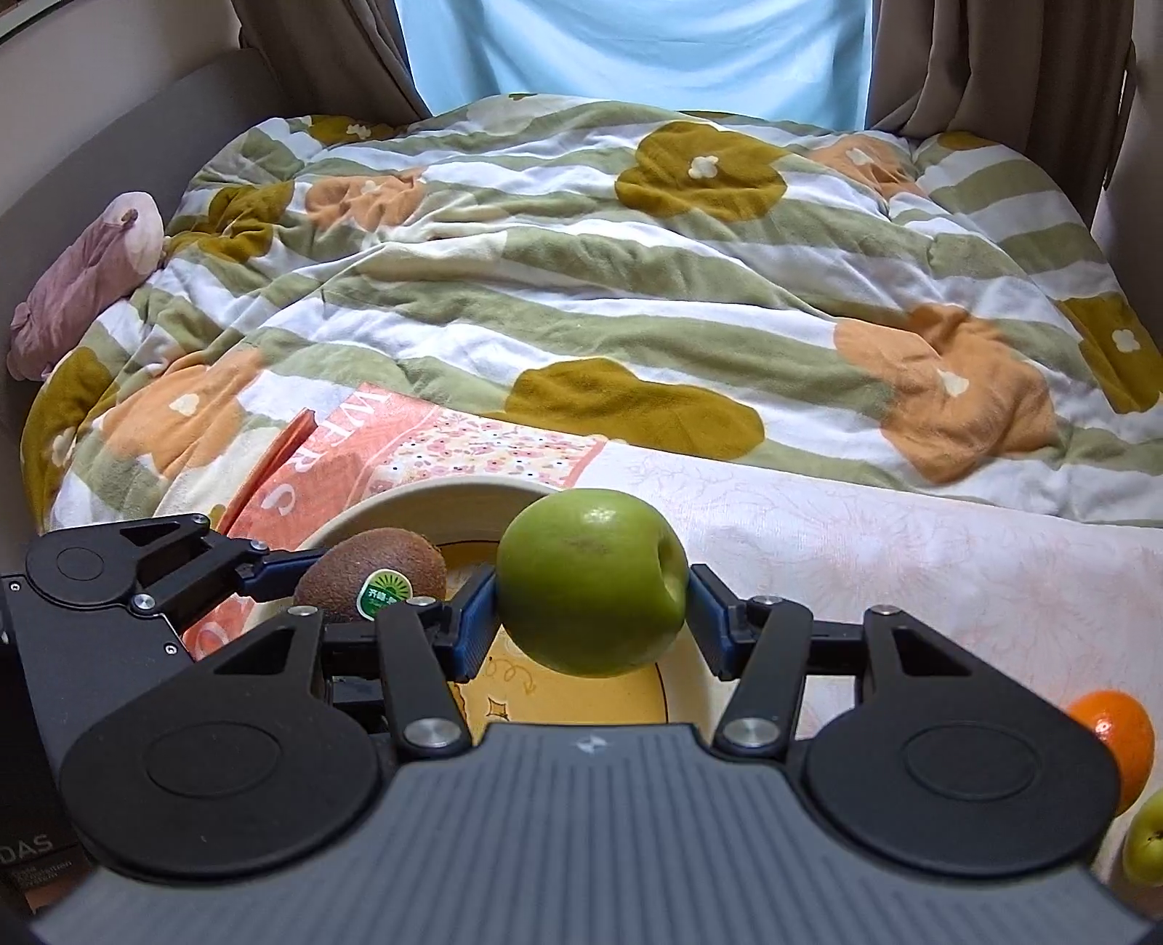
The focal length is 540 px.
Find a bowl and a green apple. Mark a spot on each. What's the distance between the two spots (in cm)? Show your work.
Bowl: pixel (466, 513), depth: about 22.7 cm
Green apple: pixel (591, 569), depth: about 11.6 cm
Difference across the image: about 5.3 cm
Depth difference = 22.7 - 11.6 = 11.1 cm
Straight-line distance = sqrt(difference across the image^2 + depth difference^2) = sqrt(5.3^2 + 11.1^2) = 12.3 cm
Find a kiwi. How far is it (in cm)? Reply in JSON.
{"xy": [336, 585], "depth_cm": 15.5}
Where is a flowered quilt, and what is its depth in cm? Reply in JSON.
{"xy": [874, 310], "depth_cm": 56.7}
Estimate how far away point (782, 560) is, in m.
0.225
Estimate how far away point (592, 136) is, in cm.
83.3
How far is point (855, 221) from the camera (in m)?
0.586
